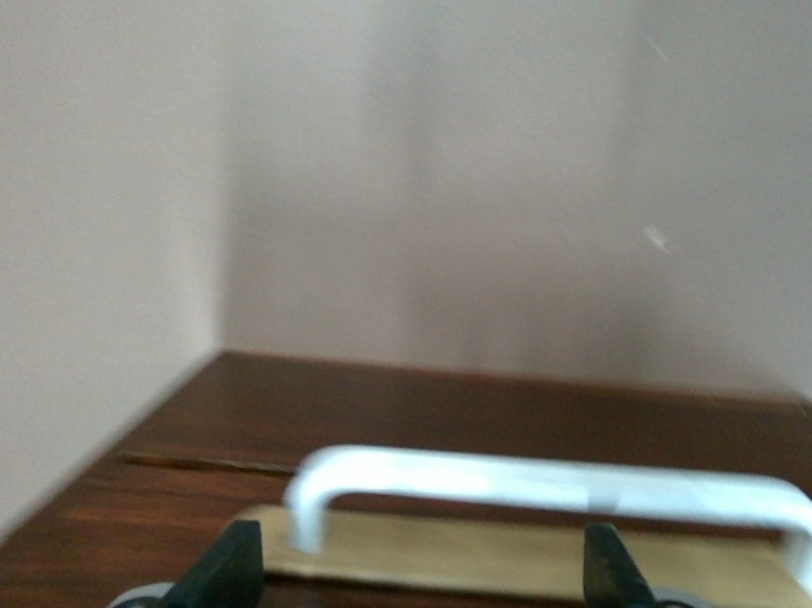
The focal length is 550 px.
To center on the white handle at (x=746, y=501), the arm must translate right.
